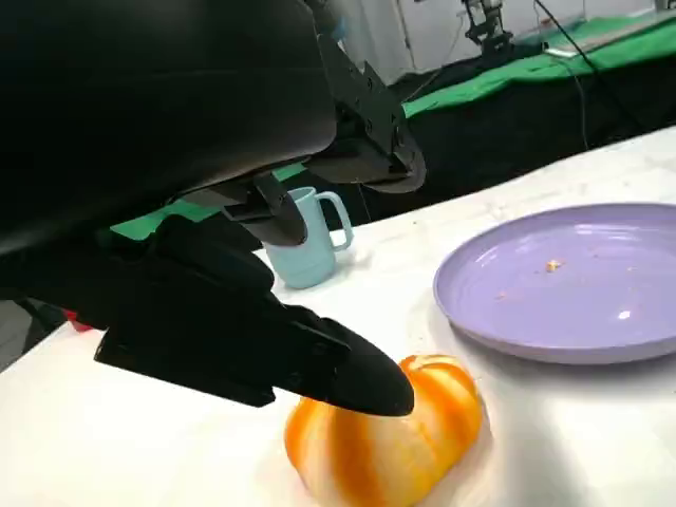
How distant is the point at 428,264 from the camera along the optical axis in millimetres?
421

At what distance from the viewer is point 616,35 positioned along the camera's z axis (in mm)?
803

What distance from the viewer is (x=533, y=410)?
0.220 m

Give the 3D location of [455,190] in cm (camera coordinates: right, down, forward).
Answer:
(23.4, -13.5, 86.8)

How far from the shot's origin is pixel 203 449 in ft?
0.909

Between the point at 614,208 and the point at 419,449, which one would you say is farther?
the point at 614,208

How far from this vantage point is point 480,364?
10.41 inches

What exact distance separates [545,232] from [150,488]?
1.180ft

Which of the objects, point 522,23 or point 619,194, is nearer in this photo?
point 619,194

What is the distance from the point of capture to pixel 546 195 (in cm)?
48.0

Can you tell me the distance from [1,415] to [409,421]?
18.23 inches

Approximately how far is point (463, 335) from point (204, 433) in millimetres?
196

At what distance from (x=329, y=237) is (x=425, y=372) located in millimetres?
279

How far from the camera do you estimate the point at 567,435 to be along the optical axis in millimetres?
200

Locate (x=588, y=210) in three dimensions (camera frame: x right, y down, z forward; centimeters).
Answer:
(20.8, -3.8, 35.0)

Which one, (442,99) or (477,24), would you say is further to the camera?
(477,24)

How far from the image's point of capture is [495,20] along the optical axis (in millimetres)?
1128

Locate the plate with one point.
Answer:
(570, 279)
